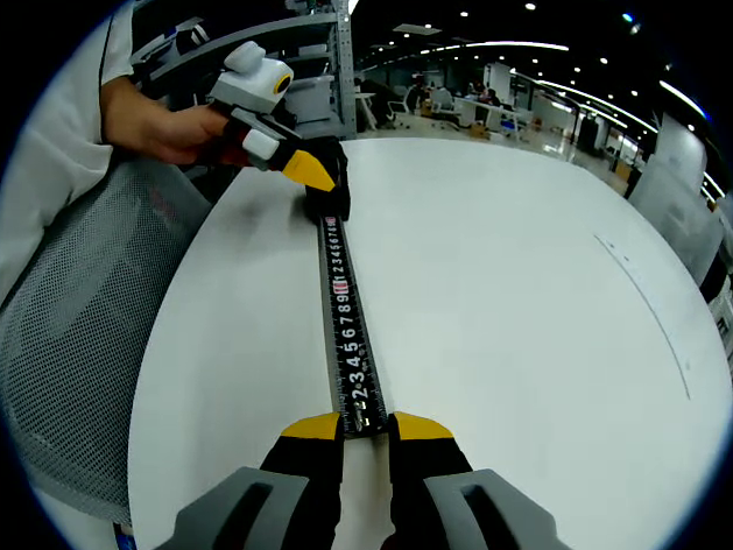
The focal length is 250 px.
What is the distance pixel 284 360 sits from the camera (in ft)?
0.490

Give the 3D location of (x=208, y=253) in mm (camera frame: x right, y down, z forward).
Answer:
(-189, -28, 252)

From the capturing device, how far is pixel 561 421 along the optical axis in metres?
0.101

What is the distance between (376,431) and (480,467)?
66 millimetres

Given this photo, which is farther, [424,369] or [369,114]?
[369,114]

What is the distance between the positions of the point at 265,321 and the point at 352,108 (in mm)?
1078

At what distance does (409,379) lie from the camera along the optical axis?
0.137 metres

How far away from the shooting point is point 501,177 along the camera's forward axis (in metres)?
0.388

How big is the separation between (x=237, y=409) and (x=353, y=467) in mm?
80

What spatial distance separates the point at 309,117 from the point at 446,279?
133.1 cm

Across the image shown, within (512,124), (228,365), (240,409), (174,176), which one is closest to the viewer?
(240,409)

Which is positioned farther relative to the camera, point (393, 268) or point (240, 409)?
point (393, 268)

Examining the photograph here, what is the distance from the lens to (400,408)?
12.5 centimetres

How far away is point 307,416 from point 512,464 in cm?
12.4

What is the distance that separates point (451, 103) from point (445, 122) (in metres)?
0.488

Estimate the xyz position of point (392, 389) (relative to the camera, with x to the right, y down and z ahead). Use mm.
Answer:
(15, 67, 134)

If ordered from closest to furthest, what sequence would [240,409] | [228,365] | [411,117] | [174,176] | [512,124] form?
[240,409] < [228,365] < [174,176] < [512,124] < [411,117]

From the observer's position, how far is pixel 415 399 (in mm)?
128

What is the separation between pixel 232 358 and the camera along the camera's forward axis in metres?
0.149

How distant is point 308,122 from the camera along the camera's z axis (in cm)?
116.9

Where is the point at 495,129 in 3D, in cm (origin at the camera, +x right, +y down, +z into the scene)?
(239.7, -276.9, 359.2)

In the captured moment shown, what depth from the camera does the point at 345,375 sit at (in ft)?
0.431

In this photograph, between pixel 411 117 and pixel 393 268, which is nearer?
pixel 393 268
